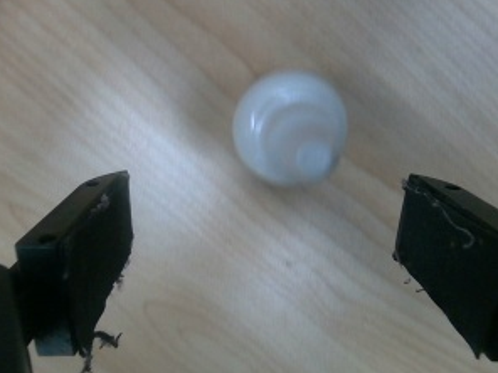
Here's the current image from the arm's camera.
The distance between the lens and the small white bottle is 14.5cm.
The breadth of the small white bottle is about 4.5cm.
